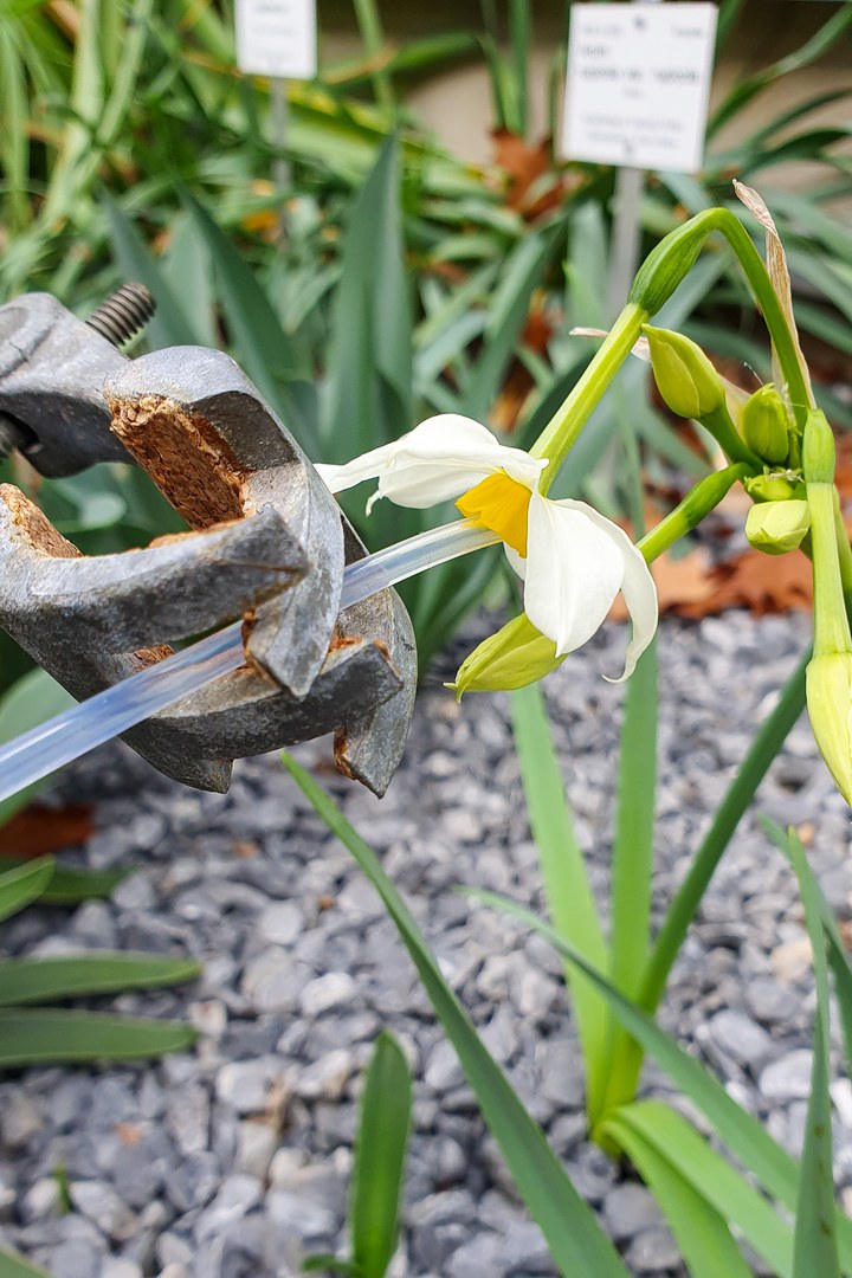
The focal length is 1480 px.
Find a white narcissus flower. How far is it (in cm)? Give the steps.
Location: (524, 525)
Opposite edges: (397, 441), (654, 623)
Span in the image = √((654 - 397)² + (623 - 441)²) = 315 px
Real span ≈ 3.9 cm
Distance = focal length · real span / span in the image = 1480 · 3.9 / 315 = 18.3 cm
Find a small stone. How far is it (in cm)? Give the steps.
Location: (189, 1118)
Opposite edges: (189, 1153), (191, 1084)
Span in the image = √((191 - 189)² + (1153 - 1084)²) = 69 px
Real span ≈ 1.7 cm
Distance = focal length · real span / span in the image = 1480 · 1.7 / 69 = 36.5 cm
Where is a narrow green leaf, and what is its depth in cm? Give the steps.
Location: (632, 864)
Opposite edges: (617, 1105), (656, 641)
Span in the image = √((656 - 617)² + (1105 - 641)²) = 466 px
Real span ≈ 10.9 cm
Distance = focal length · real span / span in the image = 1480 · 10.9 / 466 = 34.6 cm
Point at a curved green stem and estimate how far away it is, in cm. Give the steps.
Location: (754, 270)
Opposite edges: (670, 234), (807, 393)
Span in the image = √((807 - 670)² + (393 - 234)²) = 210 px
Real span ≈ 2.8 cm
Distance = focal length · real span / span in the image = 1480 · 2.8 / 210 = 19.7 cm
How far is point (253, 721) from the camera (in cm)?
16.7
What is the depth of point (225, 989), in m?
0.404
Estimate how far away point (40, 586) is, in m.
0.163
